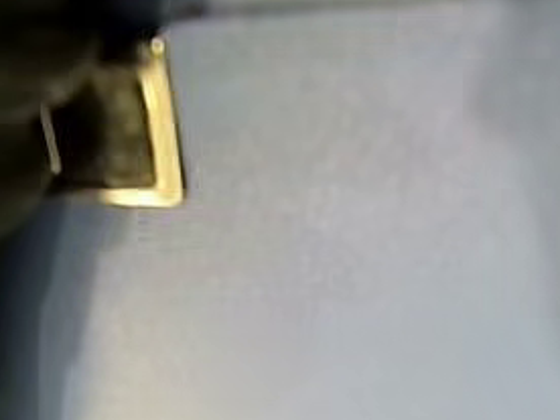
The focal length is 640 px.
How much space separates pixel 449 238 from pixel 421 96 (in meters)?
0.014

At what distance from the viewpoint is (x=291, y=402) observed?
8.1 cm

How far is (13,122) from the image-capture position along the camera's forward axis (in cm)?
6.4

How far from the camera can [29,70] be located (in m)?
0.060

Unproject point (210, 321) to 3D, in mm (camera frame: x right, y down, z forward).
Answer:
(-9, 15, 84)

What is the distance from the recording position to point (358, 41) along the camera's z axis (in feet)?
0.222

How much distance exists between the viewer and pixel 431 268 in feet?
0.230

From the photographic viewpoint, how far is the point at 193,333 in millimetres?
88

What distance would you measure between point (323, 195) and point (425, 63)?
0.051 feet

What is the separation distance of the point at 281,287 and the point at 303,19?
2.9 centimetres

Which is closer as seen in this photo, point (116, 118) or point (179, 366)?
point (116, 118)

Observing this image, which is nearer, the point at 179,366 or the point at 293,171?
the point at 293,171

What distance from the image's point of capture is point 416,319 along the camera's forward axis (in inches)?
2.83

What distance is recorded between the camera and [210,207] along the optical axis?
0.251 ft

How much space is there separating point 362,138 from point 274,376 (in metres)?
0.032

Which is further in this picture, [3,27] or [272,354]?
[272,354]

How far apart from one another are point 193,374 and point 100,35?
4.8 cm

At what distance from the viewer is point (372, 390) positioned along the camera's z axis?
0.076m

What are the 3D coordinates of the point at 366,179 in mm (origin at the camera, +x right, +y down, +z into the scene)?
(9, -3, 70)

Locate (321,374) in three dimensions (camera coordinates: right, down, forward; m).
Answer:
(0.005, 0.020, 0.078)

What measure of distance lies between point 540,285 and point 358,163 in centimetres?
2.1
